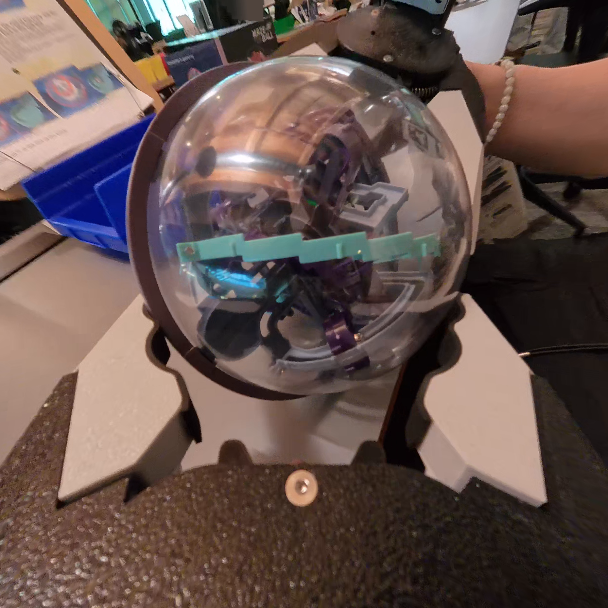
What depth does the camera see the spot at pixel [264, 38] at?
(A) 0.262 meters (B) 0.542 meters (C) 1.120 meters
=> B
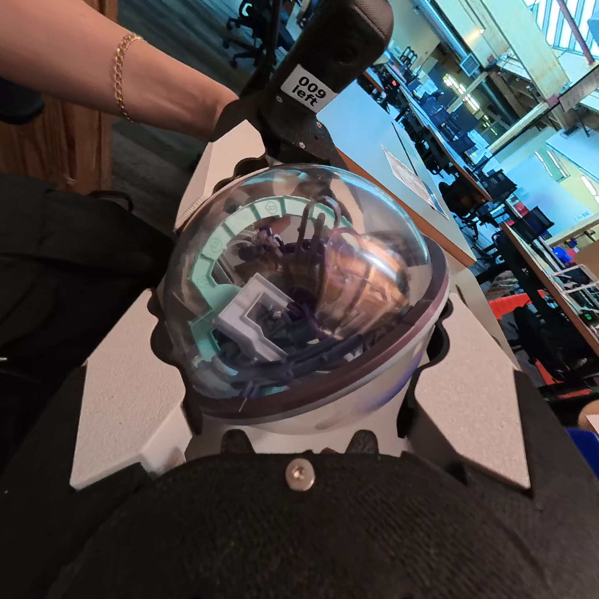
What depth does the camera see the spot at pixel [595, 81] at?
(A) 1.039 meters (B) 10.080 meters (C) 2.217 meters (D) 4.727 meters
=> C
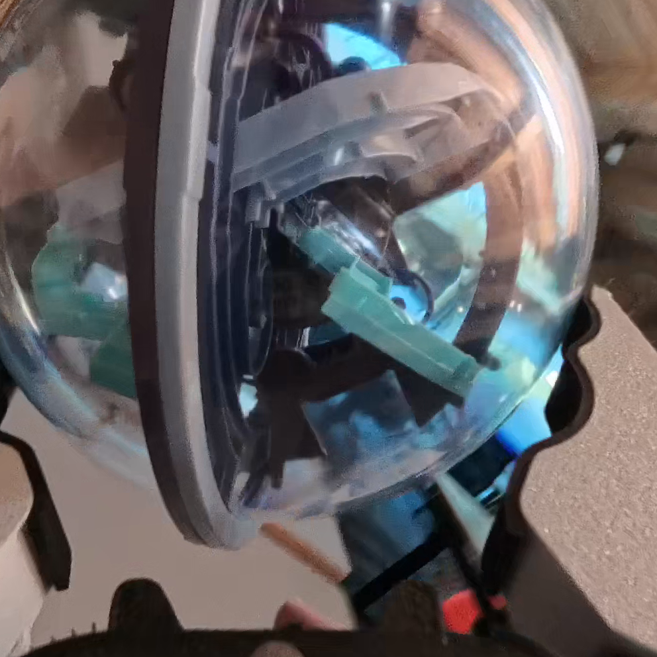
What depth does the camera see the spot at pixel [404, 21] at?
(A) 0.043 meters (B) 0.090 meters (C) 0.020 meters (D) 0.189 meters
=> B
